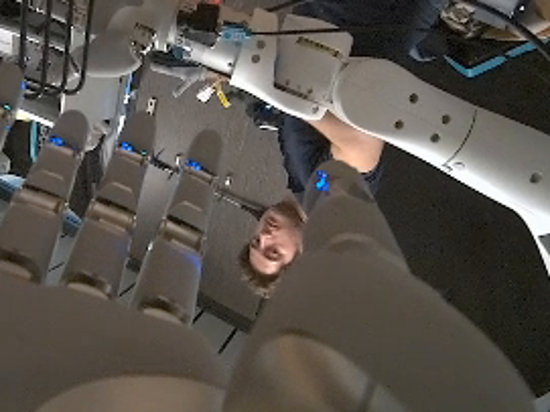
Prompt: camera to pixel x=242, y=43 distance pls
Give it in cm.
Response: Maybe 34.5 centimeters.

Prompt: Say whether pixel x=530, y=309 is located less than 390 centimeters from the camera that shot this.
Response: Yes.

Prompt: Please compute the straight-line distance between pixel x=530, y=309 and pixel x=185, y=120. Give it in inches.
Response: Somewhere around 57.3 inches.

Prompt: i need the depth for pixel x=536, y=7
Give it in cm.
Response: 132.6 centimeters or so.

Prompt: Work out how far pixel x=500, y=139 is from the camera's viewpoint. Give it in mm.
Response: That's 394 millimeters.

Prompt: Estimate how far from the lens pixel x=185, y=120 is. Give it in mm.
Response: It's roughly 2004 millimeters from the lens.

